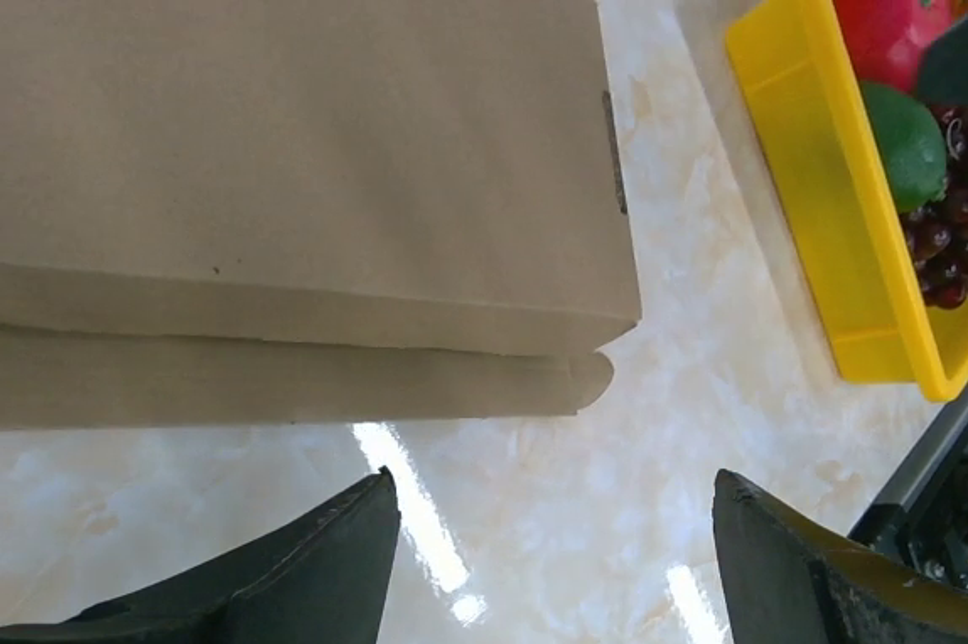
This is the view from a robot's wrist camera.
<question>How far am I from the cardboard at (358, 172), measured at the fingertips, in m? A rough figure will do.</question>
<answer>0.11 meters</answer>
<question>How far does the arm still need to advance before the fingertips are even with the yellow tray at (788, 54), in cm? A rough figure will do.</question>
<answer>27 centimeters</answer>
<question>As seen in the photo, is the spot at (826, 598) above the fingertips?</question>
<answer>no</answer>
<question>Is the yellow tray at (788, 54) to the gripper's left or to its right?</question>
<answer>right</answer>
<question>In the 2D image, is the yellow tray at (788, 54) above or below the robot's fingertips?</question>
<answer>above</answer>
